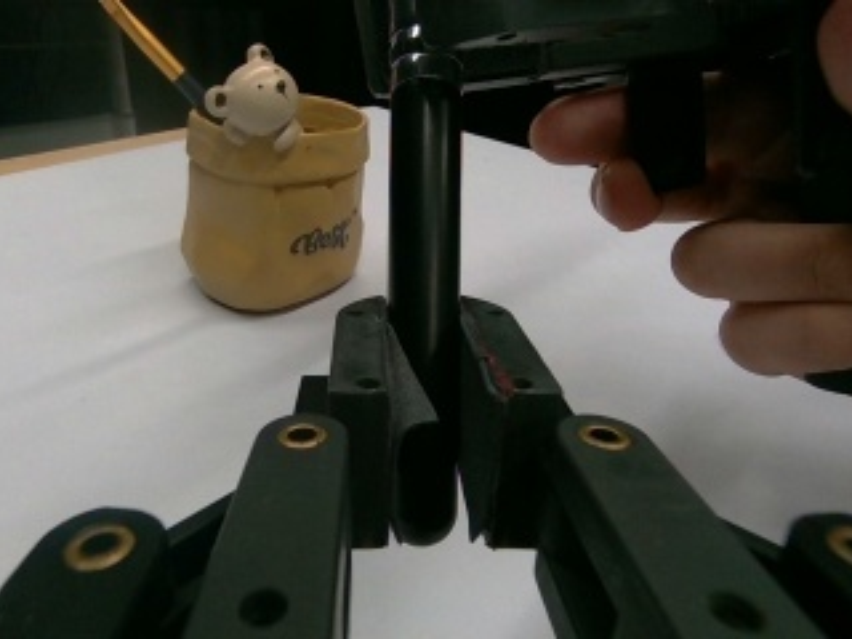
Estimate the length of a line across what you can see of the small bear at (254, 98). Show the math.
Actual size ≈ 3.1 cm
Opposite edges: (230, 74), (294, 138)
Size in pixels = √((294 − 230)² + (138 − 74)²) = 91 px
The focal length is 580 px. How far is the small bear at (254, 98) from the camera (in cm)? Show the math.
Distance from the camera = focal length × actual size / size in pixels = 580 × 3.1 / 91 = 19.8 cm
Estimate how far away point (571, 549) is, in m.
0.068
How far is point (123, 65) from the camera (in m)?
1.561
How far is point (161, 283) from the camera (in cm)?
27.3
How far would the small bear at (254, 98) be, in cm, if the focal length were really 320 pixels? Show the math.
Distance from the camera = focal length × actual size / size in pixels = 320 × 3.1 / 91 = 10.9 cm
